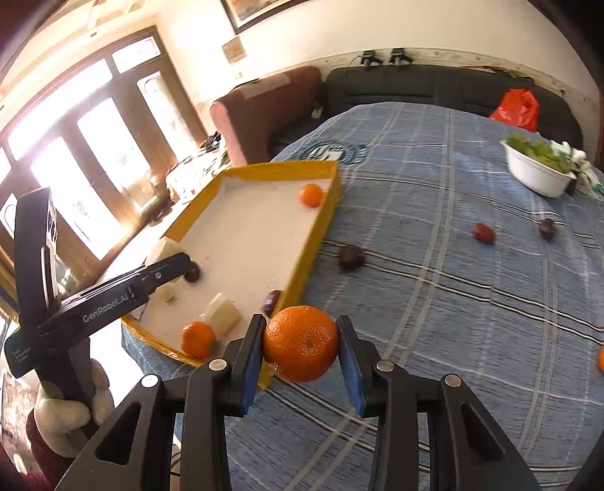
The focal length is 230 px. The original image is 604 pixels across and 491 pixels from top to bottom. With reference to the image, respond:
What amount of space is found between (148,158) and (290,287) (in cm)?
318.6

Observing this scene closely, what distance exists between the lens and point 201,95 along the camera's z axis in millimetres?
2341

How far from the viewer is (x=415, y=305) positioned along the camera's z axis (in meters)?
0.189

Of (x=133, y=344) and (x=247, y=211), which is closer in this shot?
(x=133, y=344)

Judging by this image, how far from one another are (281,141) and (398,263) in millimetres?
1334

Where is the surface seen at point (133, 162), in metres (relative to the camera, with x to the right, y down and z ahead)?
(-2.098, -1.240, 2.195)

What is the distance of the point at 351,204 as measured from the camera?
12.05 inches

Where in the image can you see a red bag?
[515, 110]

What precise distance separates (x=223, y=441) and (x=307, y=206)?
302mm

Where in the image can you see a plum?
(546, 229)

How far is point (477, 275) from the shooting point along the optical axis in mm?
182

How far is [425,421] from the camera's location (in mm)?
119

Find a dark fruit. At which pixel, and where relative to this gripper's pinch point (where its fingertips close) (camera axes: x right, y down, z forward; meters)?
(350,257), offset (0.050, -0.040, 0.097)

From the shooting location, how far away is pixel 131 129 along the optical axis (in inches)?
77.87

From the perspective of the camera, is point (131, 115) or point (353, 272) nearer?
point (353, 272)

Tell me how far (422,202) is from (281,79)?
1528 millimetres

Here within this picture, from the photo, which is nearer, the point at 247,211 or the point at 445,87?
the point at 247,211

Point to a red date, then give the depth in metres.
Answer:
[484,232], 0.195 metres

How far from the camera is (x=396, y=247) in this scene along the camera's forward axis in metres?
0.238

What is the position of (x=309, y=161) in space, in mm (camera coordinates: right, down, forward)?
(17, -156, 342)

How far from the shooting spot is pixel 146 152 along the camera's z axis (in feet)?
7.468
